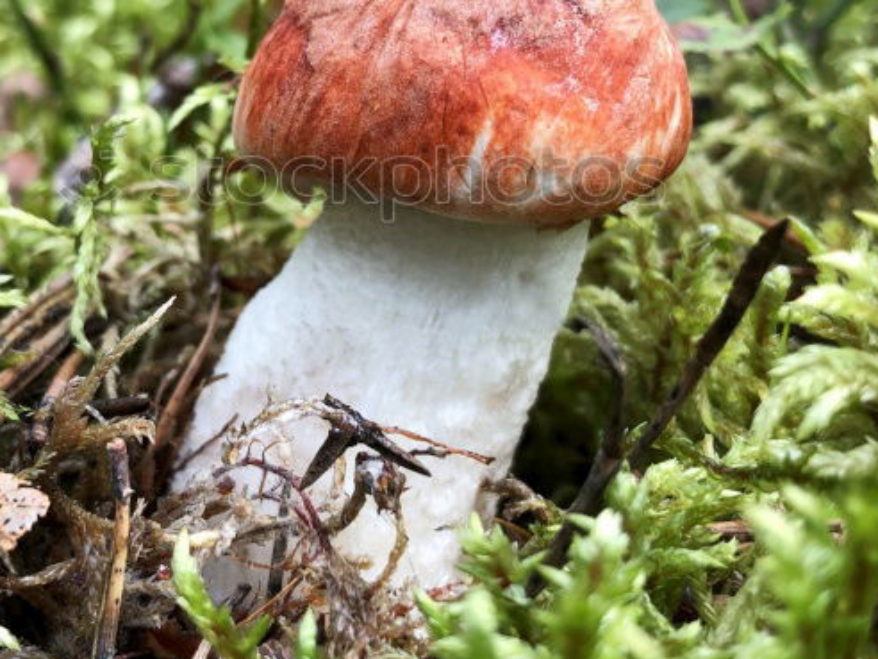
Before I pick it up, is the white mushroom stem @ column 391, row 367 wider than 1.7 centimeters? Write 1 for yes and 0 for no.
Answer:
1
